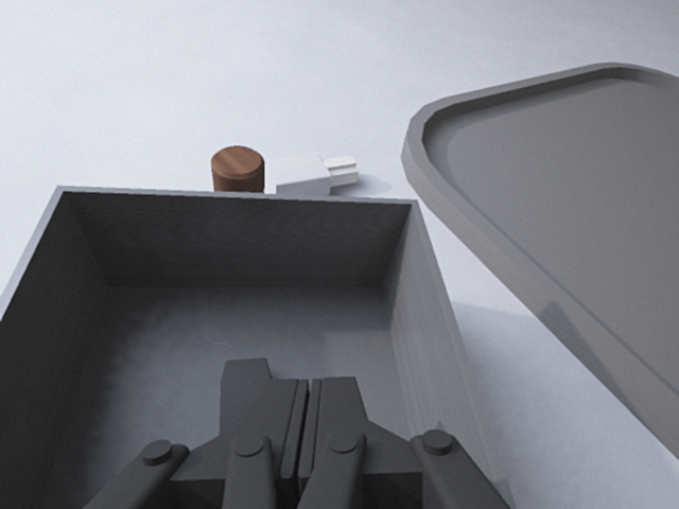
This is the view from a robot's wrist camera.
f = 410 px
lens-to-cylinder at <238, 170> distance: 135 millimeters
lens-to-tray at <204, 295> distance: 143 millimeters
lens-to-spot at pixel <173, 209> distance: 117 millimeters
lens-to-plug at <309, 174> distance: 180 millimeters
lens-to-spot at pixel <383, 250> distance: 140 millimeters
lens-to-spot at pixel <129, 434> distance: 112 millimeters
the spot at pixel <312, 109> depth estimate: 236 millimeters
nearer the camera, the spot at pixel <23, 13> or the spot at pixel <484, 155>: the spot at pixel <484, 155>
